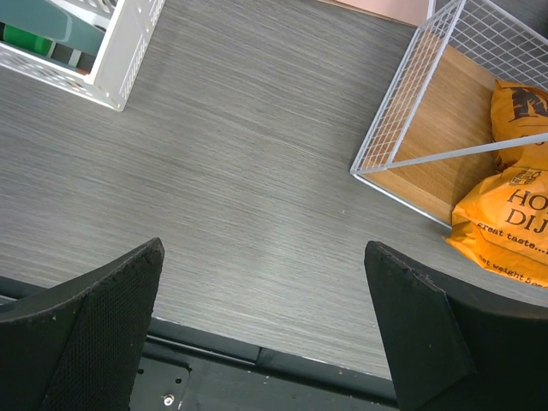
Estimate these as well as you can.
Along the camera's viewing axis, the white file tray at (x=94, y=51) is 268 millimeters out.
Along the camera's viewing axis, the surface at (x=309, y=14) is 372 millimeters out.
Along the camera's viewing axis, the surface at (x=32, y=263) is 329 millimeters out.
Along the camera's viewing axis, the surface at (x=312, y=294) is 383 millimeters out.
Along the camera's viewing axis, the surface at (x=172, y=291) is 355 millimeters out.
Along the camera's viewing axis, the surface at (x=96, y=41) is 264 millimeters out.
